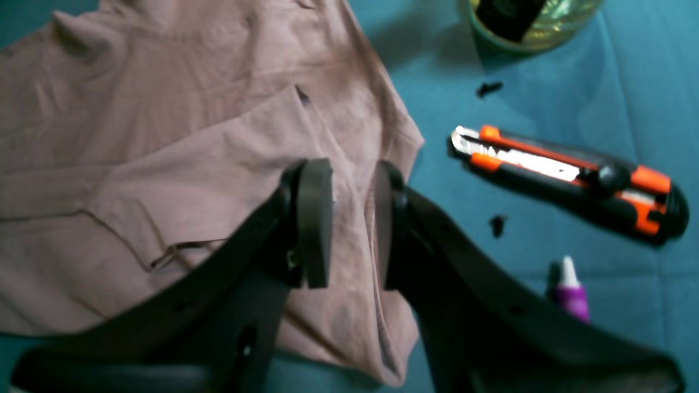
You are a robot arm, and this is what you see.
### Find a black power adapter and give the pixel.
can't see any black power adapter

### Find out if the orange-and-black utility knife is farther than 16cm from the camera
Yes or no?
yes

### Does this frame include the small purple-capped tube? Yes or no?
yes

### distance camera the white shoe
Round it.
white shoe not found

